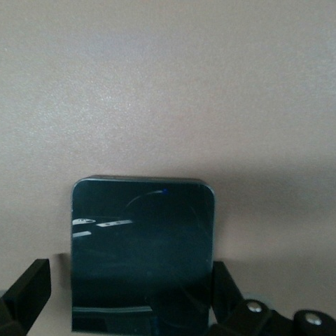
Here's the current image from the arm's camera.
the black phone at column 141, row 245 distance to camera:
13.9 cm
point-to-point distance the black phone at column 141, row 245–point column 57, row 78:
10.4 cm
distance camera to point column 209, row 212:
13.5 cm
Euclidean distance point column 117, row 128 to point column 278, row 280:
12.1 cm
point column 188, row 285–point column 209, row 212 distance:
3.9 cm
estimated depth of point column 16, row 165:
15.3 cm
